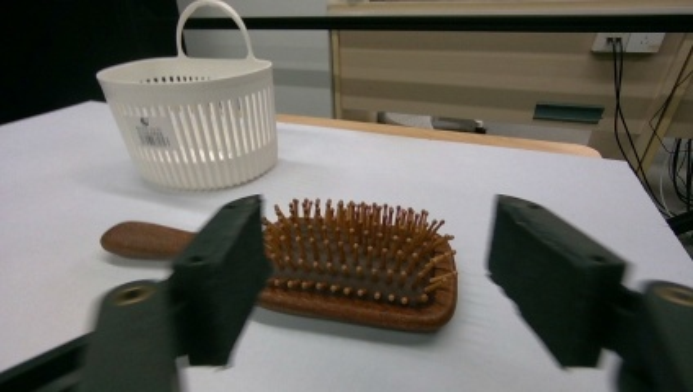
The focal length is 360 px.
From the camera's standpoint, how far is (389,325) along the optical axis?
185 millimetres

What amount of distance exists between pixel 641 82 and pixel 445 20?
2.339 ft

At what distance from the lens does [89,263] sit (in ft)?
0.80

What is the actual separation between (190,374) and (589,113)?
1.49 meters

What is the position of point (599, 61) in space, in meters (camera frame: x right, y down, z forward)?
(0.836, -0.447, 1.156)

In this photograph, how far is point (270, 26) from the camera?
46.33 inches

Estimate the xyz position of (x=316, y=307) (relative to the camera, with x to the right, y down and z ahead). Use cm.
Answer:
(-1.5, 5.9, 18.8)

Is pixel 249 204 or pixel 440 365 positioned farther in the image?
pixel 440 365

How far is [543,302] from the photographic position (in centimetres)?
7.8

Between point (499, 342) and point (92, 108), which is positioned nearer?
point (499, 342)

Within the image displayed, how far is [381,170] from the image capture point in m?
0.36

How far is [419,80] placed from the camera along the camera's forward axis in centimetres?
141.1

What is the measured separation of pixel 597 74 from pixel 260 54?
51.20 inches

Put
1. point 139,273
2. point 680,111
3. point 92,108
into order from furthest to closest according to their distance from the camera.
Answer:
point 680,111 → point 92,108 → point 139,273

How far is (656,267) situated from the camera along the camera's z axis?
0.750 feet

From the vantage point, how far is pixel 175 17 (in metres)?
1.34

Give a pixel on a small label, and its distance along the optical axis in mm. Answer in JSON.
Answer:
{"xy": [151, 133], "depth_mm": 301}

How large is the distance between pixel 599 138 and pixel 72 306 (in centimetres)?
155.7
